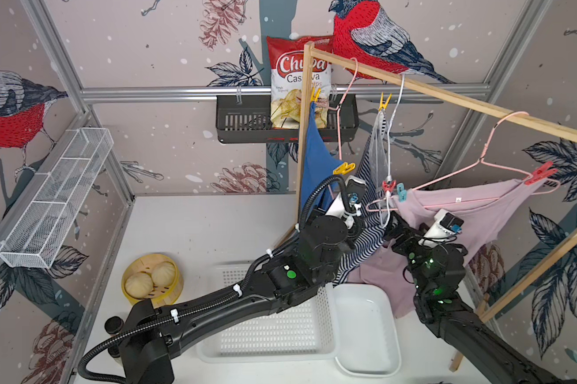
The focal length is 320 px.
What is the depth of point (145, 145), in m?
1.126
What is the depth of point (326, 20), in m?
0.842
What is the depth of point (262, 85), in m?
0.978
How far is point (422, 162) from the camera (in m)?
1.227
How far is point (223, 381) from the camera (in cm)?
84.3
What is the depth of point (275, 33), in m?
0.869
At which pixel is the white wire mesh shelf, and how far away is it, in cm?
(33, 241), 70.8 cm
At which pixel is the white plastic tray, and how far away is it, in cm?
(364, 339), 87.9 cm
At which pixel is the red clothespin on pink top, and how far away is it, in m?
(544, 170), 0.639 m
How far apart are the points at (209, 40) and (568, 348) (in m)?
1.169
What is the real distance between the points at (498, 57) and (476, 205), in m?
0.486
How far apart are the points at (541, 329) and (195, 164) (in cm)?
113.4
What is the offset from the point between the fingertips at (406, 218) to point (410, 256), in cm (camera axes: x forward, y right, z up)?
-9.0, -3.1, -8.7
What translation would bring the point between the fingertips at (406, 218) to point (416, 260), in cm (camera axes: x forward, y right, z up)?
-10.3, -2.5, -9.4
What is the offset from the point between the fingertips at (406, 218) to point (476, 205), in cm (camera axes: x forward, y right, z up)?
-10.5, 10.6, 2.7
